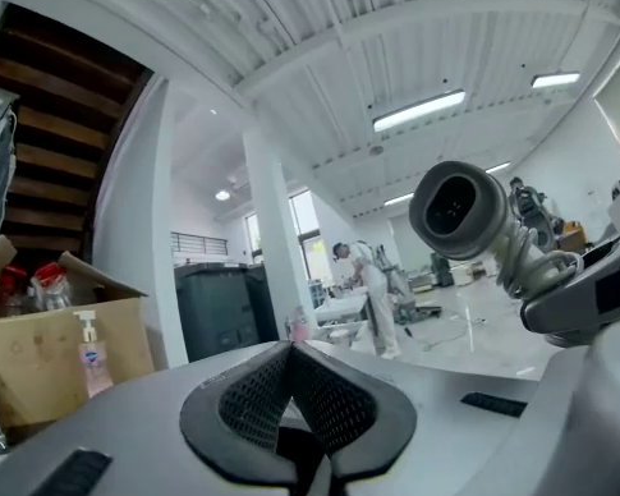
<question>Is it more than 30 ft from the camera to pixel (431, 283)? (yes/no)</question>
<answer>no</answer>
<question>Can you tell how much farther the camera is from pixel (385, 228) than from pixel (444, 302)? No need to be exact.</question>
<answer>4 ft</answer>
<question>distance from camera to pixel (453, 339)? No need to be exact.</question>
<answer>6 ft</answer>
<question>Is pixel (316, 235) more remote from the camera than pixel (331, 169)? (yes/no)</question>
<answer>yes</answer>
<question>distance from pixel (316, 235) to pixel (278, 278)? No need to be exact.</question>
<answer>10 ft</answer>
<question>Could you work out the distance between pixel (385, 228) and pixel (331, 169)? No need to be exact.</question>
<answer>8 ft</answer>
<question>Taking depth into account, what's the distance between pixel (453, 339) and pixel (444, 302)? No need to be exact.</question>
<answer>6 ft</answer>
